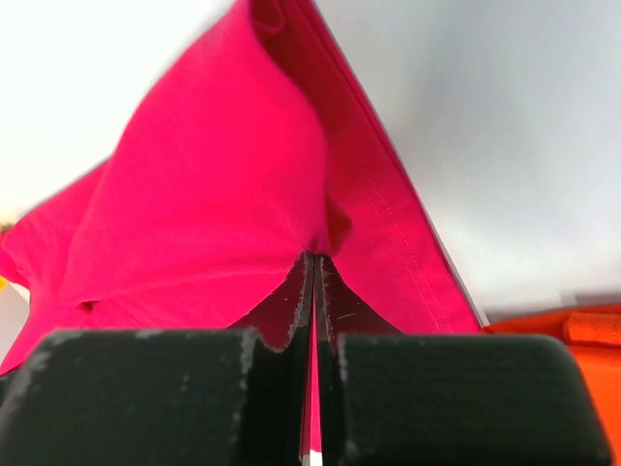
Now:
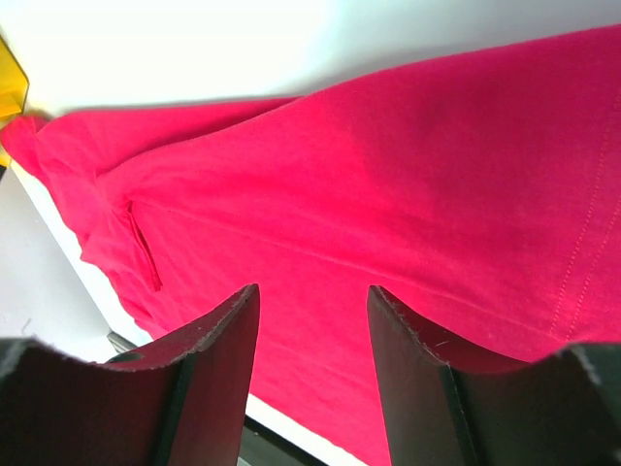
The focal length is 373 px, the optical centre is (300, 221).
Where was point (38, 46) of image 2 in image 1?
out of view
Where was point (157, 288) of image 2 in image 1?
hidden
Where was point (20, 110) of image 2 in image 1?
out of view
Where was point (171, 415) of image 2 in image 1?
on the gripper
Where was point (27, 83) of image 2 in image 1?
out of view
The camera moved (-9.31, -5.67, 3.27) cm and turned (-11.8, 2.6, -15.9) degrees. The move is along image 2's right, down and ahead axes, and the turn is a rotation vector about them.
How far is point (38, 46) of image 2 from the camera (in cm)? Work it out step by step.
Match in image 1: out of view, so can't triangulate
Depth ≈ 38.3 cm
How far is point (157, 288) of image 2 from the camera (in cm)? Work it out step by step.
Match in image 1: hidden, so can't triangulate
Depth ≈ 46.0 cm
